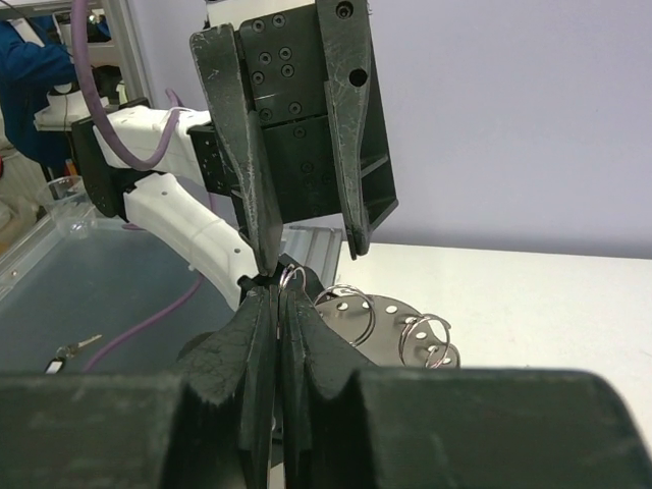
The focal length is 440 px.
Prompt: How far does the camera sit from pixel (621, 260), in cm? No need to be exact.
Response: 69

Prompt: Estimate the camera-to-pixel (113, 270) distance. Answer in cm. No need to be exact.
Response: 69

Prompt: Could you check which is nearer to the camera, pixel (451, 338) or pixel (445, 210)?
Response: pixel (451, 338)

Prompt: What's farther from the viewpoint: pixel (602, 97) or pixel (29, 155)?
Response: pixel (29, 155)

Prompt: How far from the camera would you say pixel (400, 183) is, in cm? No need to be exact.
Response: 69

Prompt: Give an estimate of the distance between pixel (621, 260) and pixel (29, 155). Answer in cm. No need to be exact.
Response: 157

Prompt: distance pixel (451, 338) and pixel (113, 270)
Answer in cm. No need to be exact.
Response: 52

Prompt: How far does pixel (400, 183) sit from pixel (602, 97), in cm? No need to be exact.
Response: 27

